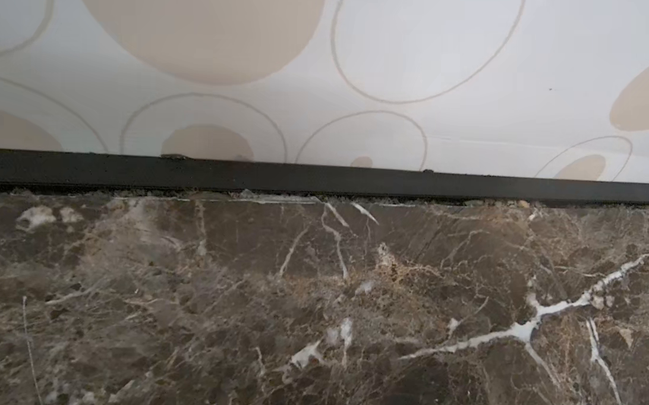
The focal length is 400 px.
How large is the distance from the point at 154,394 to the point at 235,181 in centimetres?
13.1

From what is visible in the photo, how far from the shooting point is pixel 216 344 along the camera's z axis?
0.22 m

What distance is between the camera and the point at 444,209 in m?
0.30

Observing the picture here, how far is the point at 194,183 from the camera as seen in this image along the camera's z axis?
26.7 centimetres

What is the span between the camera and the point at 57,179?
245 millimetres

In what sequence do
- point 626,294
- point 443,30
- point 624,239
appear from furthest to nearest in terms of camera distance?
point 624,239 > point 626,294 > point 443,30

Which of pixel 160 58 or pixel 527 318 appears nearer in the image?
pixel 160 58

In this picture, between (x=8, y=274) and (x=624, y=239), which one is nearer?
(x=8, y=274)

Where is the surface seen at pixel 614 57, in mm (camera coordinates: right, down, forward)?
(189, -87, 257)

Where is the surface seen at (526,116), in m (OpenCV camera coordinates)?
(0.153, -0.060, 0.299)

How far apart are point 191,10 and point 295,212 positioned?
0.12 meters

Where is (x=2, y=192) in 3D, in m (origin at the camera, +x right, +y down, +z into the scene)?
(-0.171, -0.003, 0.232)

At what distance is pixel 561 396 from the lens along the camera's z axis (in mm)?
255

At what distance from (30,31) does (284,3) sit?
11.4 centimetres

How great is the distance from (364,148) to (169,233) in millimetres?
146

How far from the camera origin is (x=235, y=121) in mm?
266

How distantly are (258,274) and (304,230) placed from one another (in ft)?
0.13

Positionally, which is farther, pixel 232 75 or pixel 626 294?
pixel 626 294

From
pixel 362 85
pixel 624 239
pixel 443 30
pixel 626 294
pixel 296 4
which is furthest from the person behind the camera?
pixel 624 239

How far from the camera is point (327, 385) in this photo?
0.22 metres

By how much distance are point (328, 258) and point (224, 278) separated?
6.5 centimetres

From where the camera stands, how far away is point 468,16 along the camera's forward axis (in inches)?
8.68

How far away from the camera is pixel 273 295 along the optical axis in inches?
9.35
